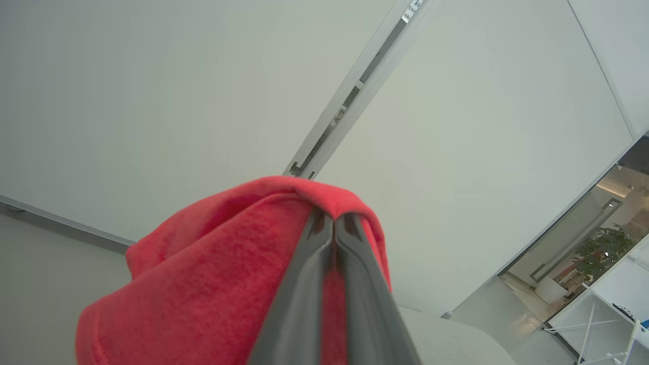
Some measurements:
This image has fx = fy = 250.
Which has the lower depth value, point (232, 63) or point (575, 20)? point (232, 63)
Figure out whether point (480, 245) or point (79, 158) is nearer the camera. point (79, 158)
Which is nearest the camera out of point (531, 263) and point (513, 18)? point (513, 18)
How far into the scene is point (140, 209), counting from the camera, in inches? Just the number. 25.4
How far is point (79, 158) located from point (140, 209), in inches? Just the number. 6.9
